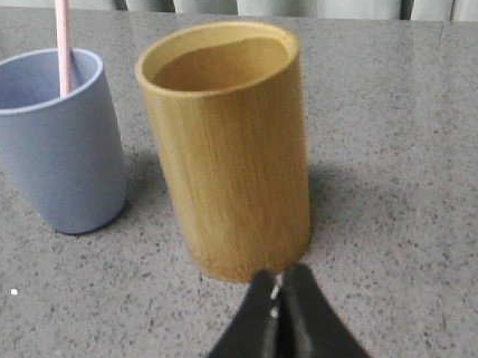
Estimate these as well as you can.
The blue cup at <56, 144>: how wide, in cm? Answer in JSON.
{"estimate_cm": 7.1}
